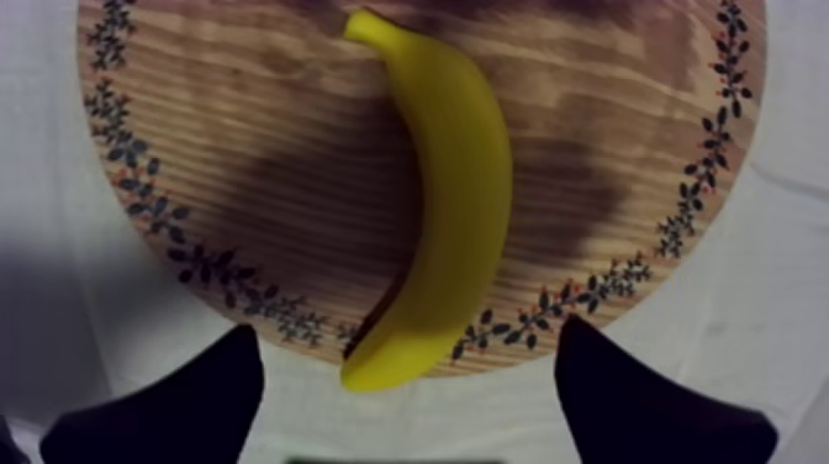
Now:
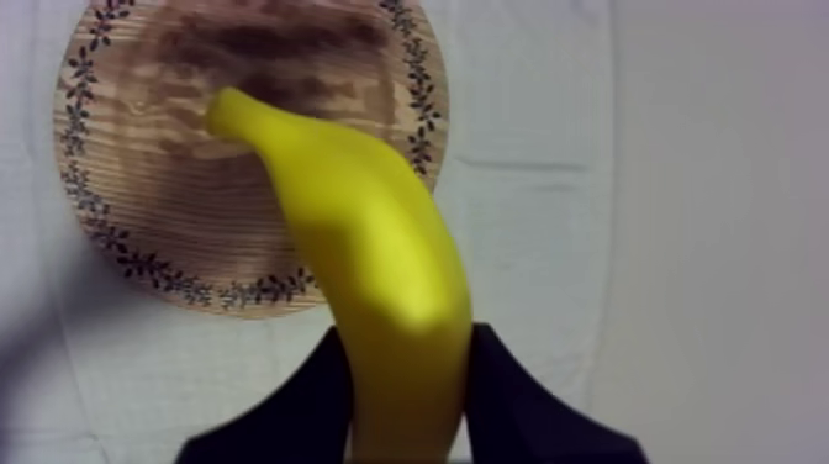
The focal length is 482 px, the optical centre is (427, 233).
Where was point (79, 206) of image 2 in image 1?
[110, 157]
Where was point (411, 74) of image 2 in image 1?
[721, 14]
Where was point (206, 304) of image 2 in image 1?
[313, 344]
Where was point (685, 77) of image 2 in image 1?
out of view
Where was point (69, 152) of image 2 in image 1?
[100, 62]
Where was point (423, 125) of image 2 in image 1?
[727, 104]
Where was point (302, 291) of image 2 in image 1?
[482, 347]
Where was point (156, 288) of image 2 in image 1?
[230, 307]
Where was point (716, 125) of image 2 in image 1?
out of view
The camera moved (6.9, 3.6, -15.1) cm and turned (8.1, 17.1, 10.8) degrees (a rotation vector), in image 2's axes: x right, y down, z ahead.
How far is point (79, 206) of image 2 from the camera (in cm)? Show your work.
In image 1: (110, 157)
Lens distortion: too large to triangulate
Depth by eye ≈ 26.8 cm
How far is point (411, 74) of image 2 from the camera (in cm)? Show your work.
In image 1: (721, 14)
Lens distortion: too large to triangulate
Depth by eye ≈ 36.2 cm
